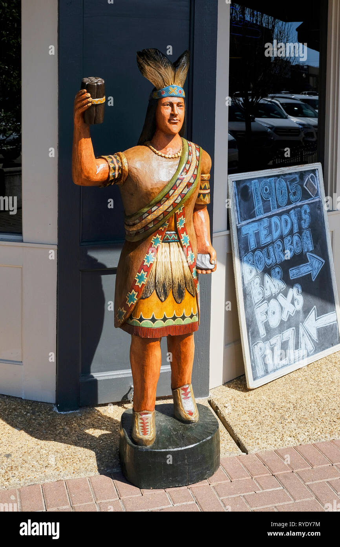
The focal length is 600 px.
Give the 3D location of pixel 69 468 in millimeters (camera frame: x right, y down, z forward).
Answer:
(-604, 1172, 3639)

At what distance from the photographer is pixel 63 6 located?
3854 millimetres

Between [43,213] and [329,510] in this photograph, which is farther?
[43,213]

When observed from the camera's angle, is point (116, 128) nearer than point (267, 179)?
Yes

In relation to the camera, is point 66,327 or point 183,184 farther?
point 66,327

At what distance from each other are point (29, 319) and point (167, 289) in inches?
57.3

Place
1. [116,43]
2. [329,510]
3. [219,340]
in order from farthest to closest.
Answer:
[219,340] → [116,43] → [329,510]

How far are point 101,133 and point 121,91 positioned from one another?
1.03 ft

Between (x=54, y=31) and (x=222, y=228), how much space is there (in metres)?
1.84

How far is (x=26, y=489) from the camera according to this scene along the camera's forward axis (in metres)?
3.43

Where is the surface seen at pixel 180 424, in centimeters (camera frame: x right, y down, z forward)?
(6, 91, 367)

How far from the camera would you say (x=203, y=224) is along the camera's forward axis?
362cm

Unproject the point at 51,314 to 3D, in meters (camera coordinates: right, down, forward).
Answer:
(-0.85, 0.29, 4.31)

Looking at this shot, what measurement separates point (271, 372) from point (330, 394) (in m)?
0.48

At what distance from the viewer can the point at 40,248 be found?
4258 millimetres

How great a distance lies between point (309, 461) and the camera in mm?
3768

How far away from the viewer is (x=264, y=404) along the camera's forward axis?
4.50 metres

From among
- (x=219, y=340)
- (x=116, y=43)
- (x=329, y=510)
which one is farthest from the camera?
(x=219, y=340)

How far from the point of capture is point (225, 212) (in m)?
4.65

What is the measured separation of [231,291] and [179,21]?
2.02 metres

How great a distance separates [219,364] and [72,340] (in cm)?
122

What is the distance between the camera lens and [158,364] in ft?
11.4

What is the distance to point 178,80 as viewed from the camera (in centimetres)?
328
